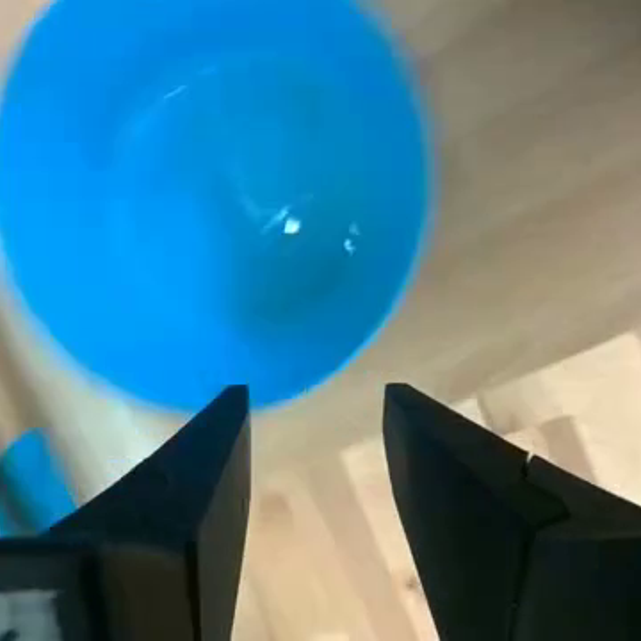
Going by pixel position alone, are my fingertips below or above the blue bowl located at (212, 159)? Below.
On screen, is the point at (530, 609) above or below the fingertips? Below.
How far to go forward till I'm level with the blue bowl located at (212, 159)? Around 9.4 cm.
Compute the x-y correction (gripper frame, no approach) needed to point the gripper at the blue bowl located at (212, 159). 3.1 cm left, 3.9 cm up.
